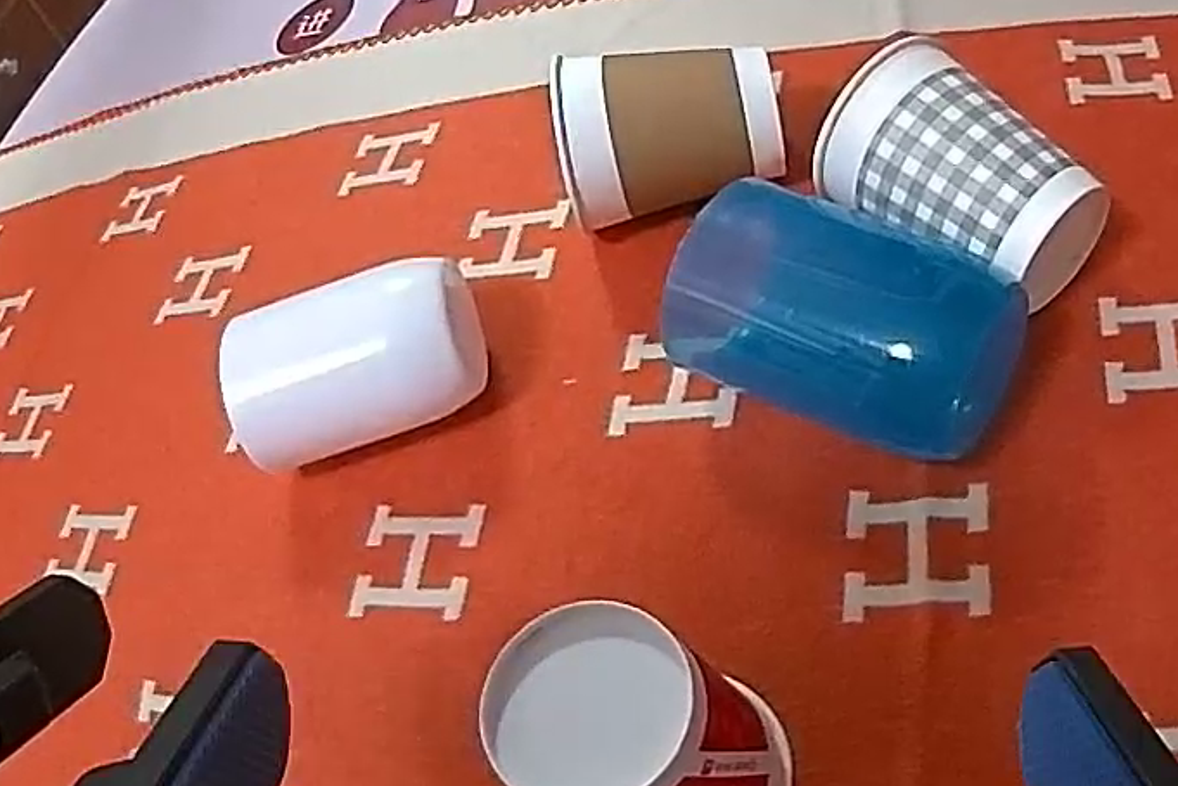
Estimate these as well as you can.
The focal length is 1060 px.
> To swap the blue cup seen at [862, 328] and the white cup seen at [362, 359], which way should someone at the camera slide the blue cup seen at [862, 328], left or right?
left
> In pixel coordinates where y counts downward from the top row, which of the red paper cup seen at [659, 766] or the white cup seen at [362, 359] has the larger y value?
the red paper cup
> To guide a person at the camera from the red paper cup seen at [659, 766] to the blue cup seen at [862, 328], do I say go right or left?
right
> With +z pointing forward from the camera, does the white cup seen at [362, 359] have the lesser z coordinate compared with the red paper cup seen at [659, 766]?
no
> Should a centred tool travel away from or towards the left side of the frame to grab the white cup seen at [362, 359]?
towards
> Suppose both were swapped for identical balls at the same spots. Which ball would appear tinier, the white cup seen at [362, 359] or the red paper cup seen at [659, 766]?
the white cup
